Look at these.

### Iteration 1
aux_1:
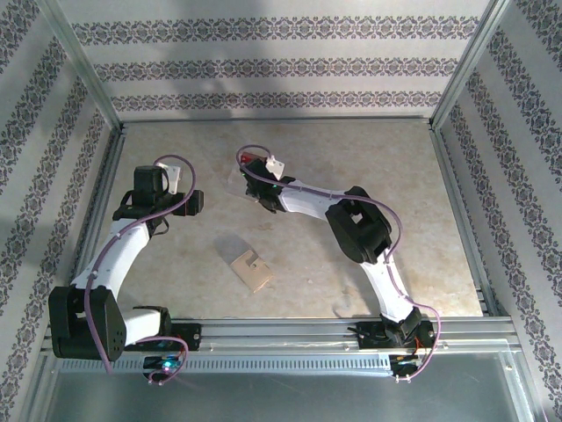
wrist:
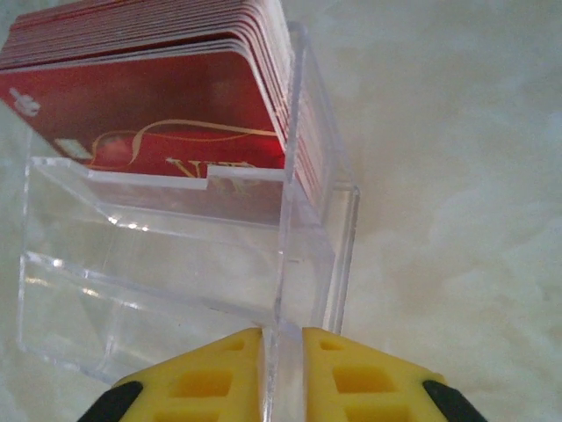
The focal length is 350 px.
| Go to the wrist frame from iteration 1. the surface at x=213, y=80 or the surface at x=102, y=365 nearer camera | The surface at x=213, y=80. |
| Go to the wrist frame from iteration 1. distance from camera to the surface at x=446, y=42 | 12.6 cm. |

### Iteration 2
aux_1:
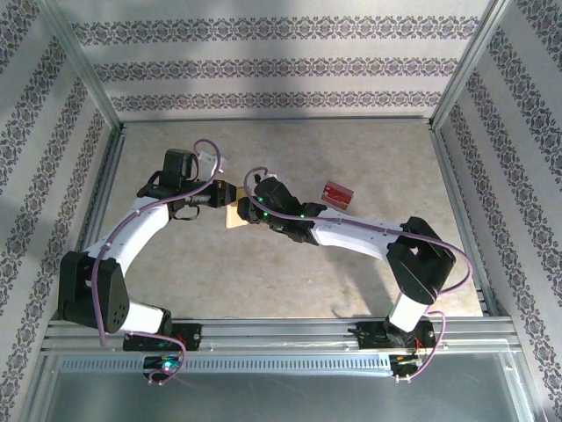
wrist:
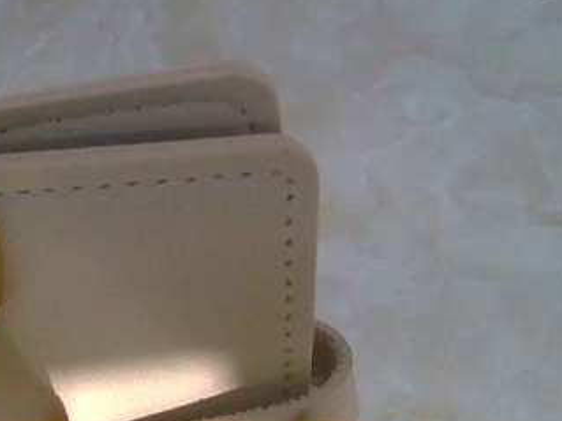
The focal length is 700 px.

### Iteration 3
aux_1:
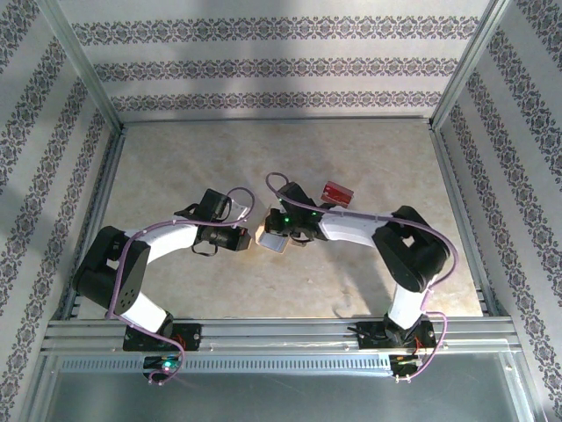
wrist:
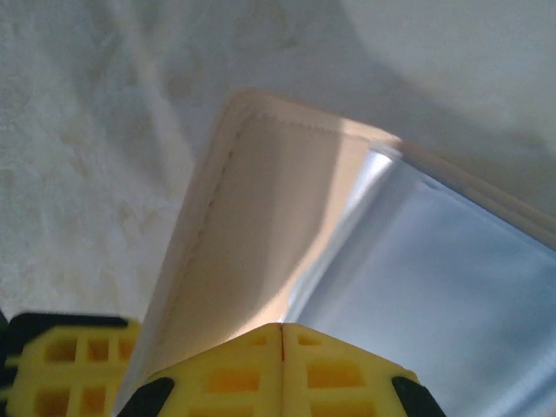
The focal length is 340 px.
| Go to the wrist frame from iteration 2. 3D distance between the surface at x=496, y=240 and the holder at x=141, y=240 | 17.4 cm. |
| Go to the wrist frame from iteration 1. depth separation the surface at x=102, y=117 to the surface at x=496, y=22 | 3.2 cm. |
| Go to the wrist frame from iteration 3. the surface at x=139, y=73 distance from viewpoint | 19.2 cm. |
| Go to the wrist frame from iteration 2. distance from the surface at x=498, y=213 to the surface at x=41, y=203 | 18.5 cm. |
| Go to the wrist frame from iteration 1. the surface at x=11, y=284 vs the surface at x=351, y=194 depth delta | 7.4 cm. |
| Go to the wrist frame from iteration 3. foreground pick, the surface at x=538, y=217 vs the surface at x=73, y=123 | The surface at x=538, y=217. |
